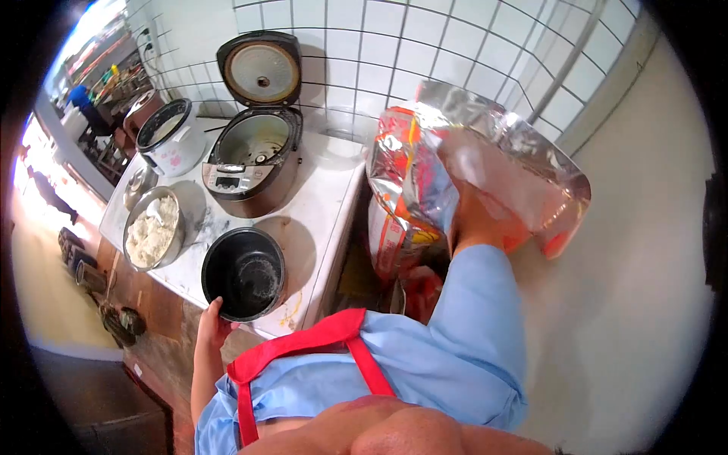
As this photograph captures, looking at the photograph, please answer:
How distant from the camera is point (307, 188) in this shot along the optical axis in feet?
2.112

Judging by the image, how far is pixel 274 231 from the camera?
591 mm

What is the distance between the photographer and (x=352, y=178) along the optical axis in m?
0.682

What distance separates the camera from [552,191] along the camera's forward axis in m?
0.305

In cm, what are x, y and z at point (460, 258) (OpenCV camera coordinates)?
(12.5, 3.6, 28.9)

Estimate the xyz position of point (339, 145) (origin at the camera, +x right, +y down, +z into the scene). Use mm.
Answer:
(-87, -276, 706)

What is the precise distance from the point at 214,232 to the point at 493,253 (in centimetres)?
66.2

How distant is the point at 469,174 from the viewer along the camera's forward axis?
21.28 inches

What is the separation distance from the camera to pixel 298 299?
20.95 inches

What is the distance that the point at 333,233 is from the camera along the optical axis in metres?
0.613

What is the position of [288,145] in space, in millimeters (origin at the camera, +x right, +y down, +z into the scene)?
(-192, -213, 523)

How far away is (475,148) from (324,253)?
1.548ft

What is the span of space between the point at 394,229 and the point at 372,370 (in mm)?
542

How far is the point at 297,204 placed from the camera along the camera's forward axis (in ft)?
2.026

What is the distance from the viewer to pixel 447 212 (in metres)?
0.295

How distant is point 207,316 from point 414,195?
44.5 centimetres
